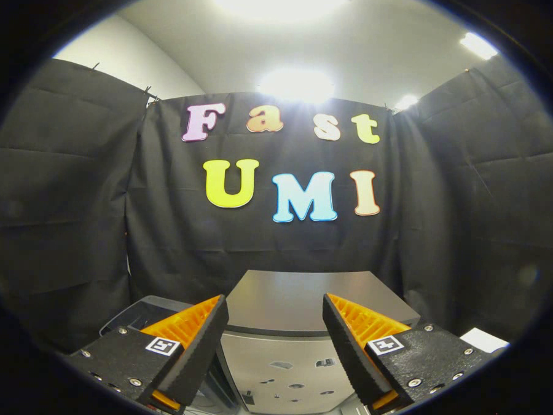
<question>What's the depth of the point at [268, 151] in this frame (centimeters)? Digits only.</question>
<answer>55</answer>
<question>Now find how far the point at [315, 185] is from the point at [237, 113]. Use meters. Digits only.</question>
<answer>0.35</answer>
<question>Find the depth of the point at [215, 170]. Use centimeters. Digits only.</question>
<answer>55</answer>
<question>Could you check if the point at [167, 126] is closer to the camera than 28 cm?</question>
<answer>no</answer>
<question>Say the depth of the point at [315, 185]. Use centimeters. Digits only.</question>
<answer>55</answer>
